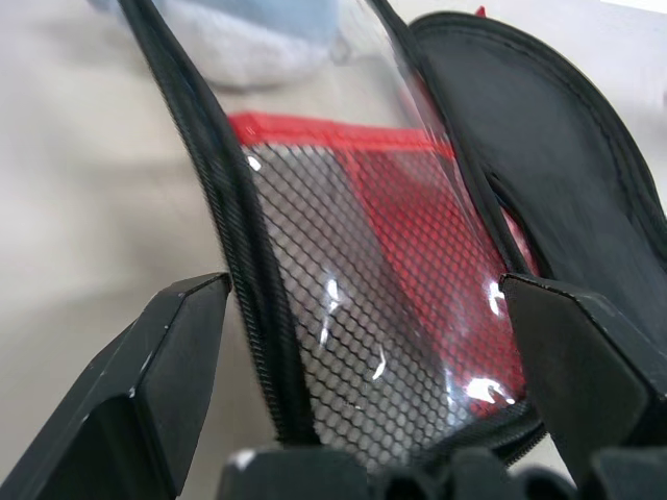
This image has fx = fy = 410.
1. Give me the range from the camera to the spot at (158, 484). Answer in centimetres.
about 6.7 cm
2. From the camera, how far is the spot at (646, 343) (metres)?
about 0.066 m
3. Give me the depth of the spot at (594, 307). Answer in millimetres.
about 73 mm
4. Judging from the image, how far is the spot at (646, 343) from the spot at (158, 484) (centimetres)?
about 8.3 cm
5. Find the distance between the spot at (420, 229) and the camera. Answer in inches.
about 5.7 in
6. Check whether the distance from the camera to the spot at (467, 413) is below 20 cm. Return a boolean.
true
